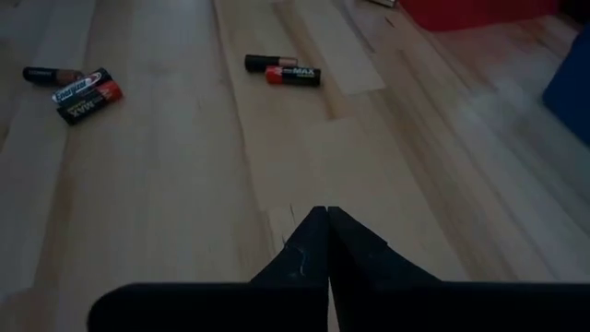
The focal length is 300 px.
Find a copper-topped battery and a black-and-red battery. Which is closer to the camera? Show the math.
Copper-topped battery: pixel (256, 63), depth ~ 27.1 cm
Black-and-red battery: pixel (85, 97), depth ~ 24.5 cm
Comparison: 24.5 < 27.1
Closer: black-and-red battery
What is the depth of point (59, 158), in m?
0.225
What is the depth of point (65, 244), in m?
0.187
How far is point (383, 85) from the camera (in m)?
0.270
